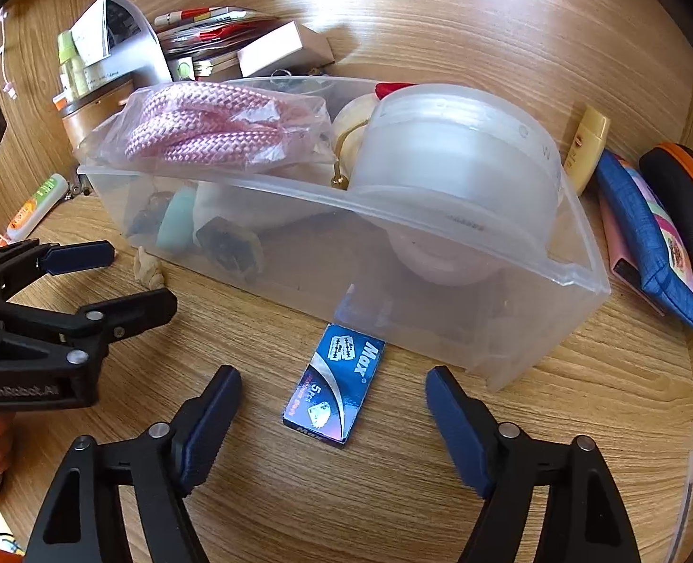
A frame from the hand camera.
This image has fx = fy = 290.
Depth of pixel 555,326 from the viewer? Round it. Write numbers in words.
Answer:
Seven centimetres
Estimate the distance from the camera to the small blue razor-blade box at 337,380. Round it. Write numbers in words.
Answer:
Eleven centimetres
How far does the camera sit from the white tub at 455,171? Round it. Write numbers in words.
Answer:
Six centimetres
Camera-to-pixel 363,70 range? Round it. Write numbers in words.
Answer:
Twenty-six centimetres
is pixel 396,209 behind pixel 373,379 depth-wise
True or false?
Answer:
False
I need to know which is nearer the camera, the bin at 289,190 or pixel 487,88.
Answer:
The bin at 289,190
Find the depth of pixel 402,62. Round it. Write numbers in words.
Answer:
Twenty-four centimetres
